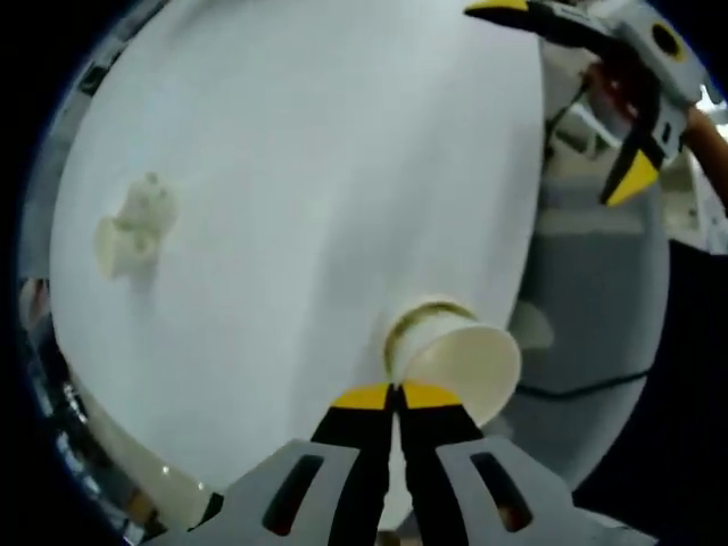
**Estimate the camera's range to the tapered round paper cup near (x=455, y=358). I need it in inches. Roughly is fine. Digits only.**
4

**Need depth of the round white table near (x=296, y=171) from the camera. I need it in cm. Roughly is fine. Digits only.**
21

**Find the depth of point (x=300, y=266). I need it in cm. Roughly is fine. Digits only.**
22

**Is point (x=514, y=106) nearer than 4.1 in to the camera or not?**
no

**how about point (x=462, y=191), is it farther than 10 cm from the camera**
yes

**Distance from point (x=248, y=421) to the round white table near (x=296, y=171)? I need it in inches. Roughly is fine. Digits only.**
12

